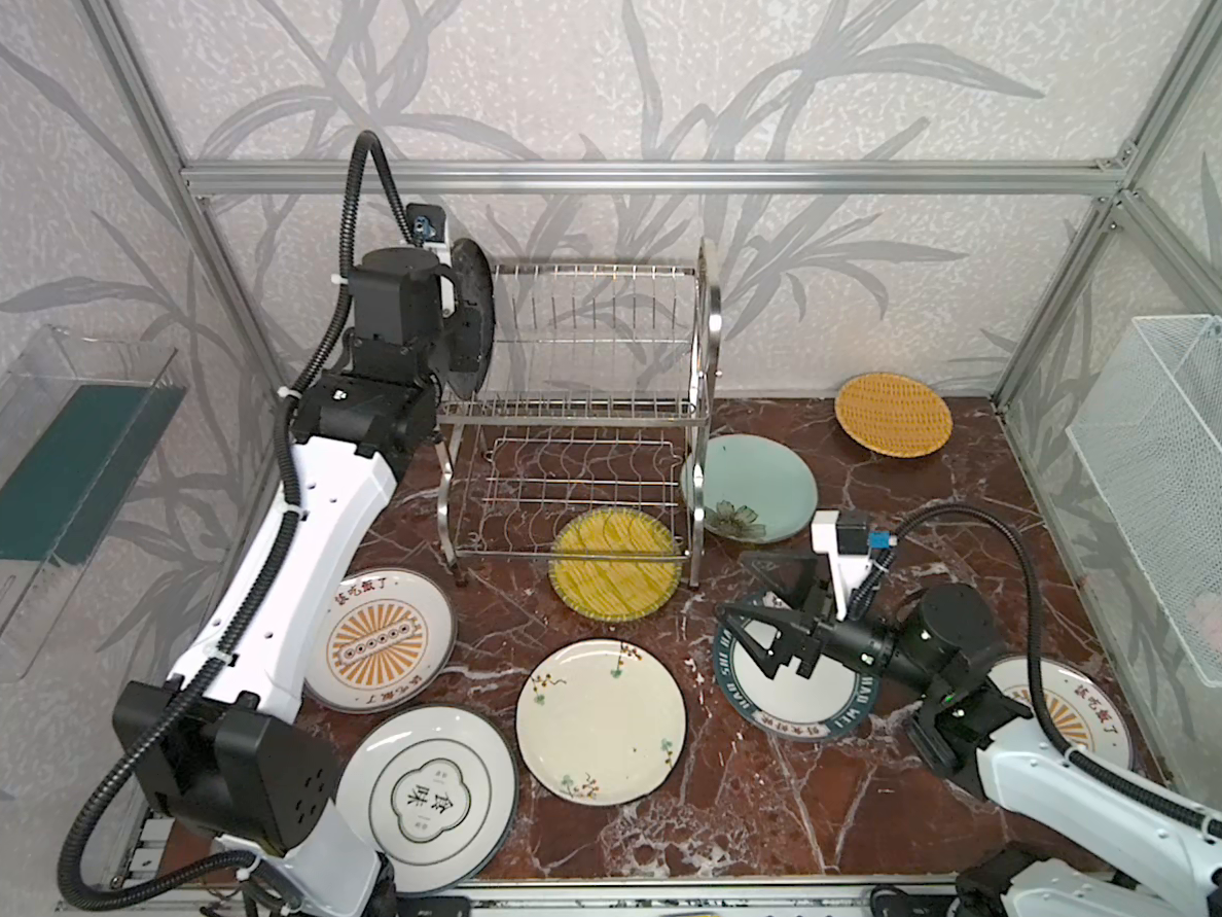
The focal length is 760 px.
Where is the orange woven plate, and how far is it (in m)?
(896, 418), 1.213 m
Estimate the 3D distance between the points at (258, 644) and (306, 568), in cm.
5.2
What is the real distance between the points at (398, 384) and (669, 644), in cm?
54.6
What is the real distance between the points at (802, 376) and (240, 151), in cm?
88.7
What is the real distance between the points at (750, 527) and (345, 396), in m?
0.675
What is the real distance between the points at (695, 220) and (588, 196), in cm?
15.3
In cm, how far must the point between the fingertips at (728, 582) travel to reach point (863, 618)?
12.7
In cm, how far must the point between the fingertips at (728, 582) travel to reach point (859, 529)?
14.2
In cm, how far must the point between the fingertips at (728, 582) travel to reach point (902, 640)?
16.5
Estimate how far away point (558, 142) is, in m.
0.960
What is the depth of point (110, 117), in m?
0.864
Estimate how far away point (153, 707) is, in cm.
43.0
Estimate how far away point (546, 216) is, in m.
1.041
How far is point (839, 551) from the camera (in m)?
0.661
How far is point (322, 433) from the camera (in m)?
0.524
